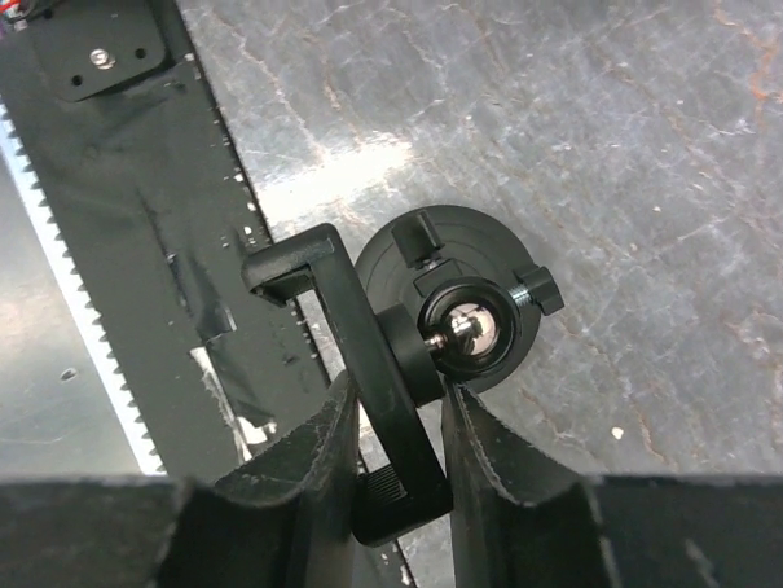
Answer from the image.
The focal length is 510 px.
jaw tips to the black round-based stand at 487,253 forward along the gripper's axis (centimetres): 13.1
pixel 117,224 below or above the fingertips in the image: above
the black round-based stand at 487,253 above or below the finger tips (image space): above
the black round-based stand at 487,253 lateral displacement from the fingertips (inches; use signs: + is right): 1.8
